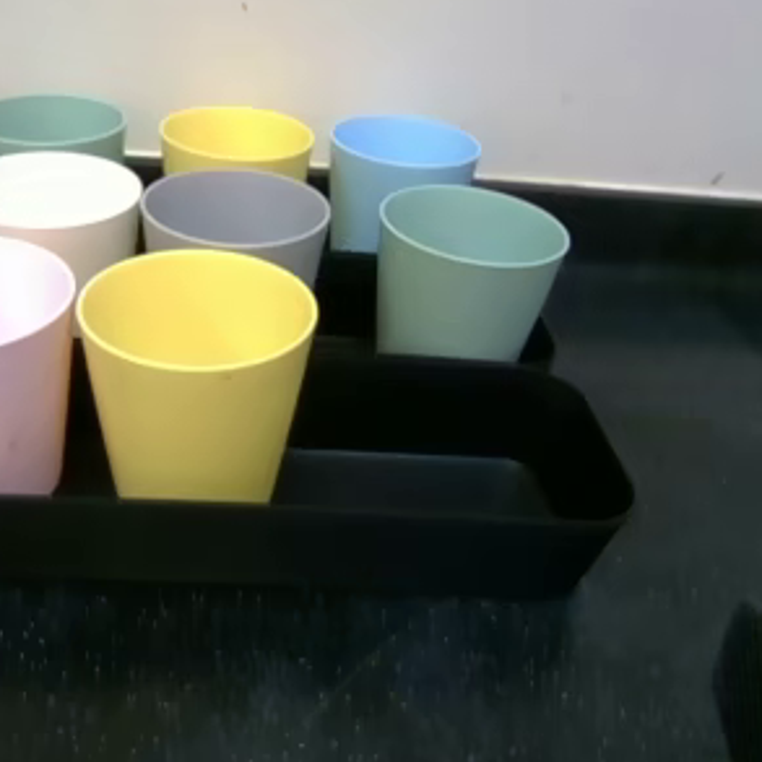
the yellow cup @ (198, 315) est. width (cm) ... 6.3
